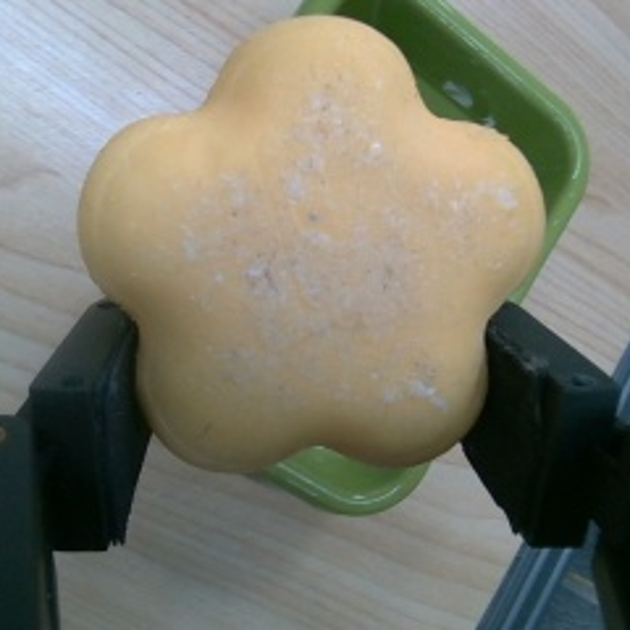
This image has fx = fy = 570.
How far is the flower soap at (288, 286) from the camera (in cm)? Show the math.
True span ~ 5.9 cm
Edges: (140, 395), (499, 134)
Span in the image = sqrt((499 - 140)**2 + (395 - 134)**2) = 444 px
Depth = focal length * true span / span in the image = 570 * 5.9 / 444 = 7.6 cm
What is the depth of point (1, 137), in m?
0.16
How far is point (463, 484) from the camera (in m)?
0.20
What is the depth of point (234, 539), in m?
0.18
